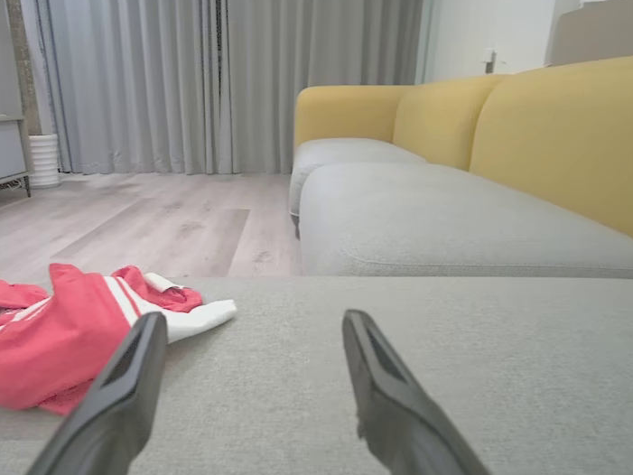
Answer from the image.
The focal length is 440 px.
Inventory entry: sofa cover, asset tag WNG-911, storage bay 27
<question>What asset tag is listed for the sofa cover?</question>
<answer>WNG-911</answer>
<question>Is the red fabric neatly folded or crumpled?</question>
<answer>Crumpled</answer>
<question>Depth of the curtains near column 180, row 53 from the viewer? Tell me briefly.</question>
<answer>Roughly 3.60m from the viewpoint.</answer>
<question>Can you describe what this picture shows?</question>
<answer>A gripper reaches over a grey surface with a crumpled red and white cloth on it, in a room with a yellow and grey sofa, a pale wood floor and grey curtains.</answer>
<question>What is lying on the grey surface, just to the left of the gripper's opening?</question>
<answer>A crumpled red and white piece of fabric is lying on the grey surface.</answer>
